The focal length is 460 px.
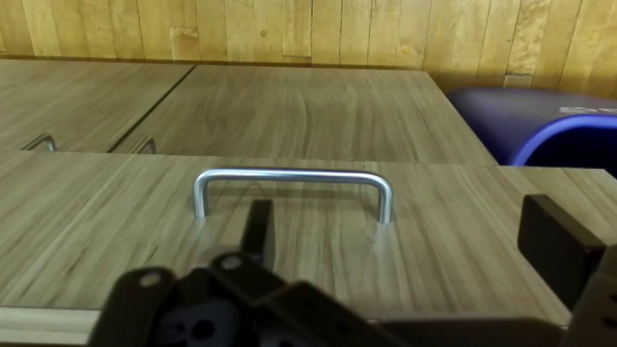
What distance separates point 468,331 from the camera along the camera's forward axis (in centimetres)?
9.4

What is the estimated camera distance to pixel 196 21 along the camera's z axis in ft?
2.916

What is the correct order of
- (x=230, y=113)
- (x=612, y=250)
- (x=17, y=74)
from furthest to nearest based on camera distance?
1. (x=17, y=74)
2. (x=230, y=113)
3. (x=612, y=250)

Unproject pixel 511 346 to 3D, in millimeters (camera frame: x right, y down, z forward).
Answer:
(40, 34, 90)

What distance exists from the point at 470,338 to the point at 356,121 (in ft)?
1.727

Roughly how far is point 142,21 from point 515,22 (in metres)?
0.718

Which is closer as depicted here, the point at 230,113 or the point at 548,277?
the point at 548,277

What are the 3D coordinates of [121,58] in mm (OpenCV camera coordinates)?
(-375, -232, 923)

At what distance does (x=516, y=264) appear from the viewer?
0.720 ft

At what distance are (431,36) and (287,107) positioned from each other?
406 millimetres

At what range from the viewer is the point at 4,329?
18.6 centimetres

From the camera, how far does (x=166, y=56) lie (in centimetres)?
91.9

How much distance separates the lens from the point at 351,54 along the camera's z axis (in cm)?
91.2

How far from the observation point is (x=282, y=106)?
0.651 metres

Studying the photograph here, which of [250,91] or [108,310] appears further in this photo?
[250,91]

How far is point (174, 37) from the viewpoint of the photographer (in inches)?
35.52

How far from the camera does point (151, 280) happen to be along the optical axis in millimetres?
108

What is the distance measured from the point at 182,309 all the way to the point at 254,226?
3.4 centimetres

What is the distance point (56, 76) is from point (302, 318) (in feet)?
2.595

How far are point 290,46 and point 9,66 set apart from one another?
0.500 metres

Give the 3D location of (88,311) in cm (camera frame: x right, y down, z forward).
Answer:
(-8.6, 5.4, 18.2)

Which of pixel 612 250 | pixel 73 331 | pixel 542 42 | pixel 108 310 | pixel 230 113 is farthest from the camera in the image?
pixel 542 42

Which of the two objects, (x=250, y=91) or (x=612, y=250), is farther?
(x=250, y=91)
